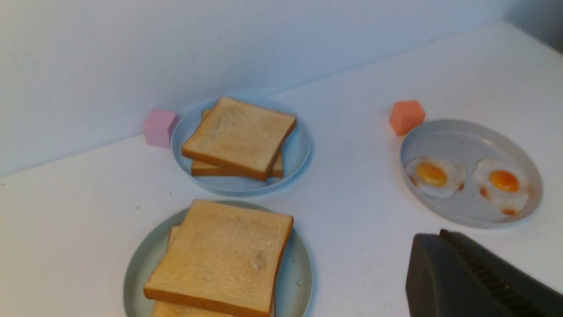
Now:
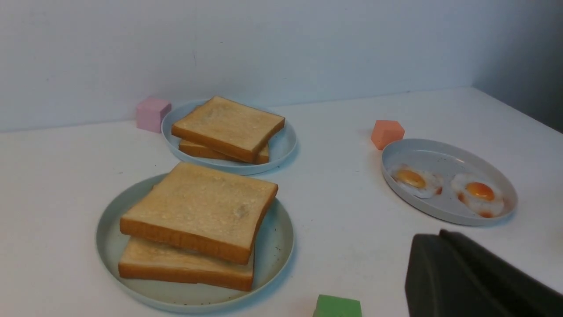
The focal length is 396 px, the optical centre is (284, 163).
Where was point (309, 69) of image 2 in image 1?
[319, 48]
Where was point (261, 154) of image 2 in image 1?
[275, 168]
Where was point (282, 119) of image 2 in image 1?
[294, 118]
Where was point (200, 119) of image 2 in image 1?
[209, 134]
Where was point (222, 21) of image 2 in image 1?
[220, 19]
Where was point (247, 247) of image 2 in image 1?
[267, 310]
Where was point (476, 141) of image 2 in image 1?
[503, 108]
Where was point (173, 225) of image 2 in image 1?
[193, 290]
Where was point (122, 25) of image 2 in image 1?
[114, 45]
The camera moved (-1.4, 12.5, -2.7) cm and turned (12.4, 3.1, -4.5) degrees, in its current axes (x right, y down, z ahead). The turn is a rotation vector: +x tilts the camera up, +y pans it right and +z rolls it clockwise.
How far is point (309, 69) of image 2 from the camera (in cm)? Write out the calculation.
In image 1: (319, 48)
Lens distortion: small
Without the rotation = (319, 48) rotated by (-12.4, -3.1, 4.5) degrees = (302, 139)
Parallax in y = 139 - 69 = 70 px
Pixels from centre = 139 - 163 = -24 px
Depth = (focal length * move down - pixels from centre * move ahead) / parallax = (396 * 12.5 - (-24) * (-2.7)) / 70 = (4950 - 64.8) / 70 = 4885.2 / 70 = 69.8 cm
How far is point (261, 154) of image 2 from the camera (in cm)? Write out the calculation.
In image 1: (275, 168)
Lens distortion: small
Without the rotation = (275, 168) rotated by (-12.4, -3.1, 4.5) degrees = (249, 254)
Parallax in y = 254 - 154 = 100 px
Pixels from centre = 254 - 163 = 91 px
Depth = (focal length * move down - pixels from centre * move ahead) / parallax = (396 * 12.5 - 91 * (-2.7)) / 100 = (4950 - (-245.7)) / 100 = 5195.7 / 100 = 52.0 cm
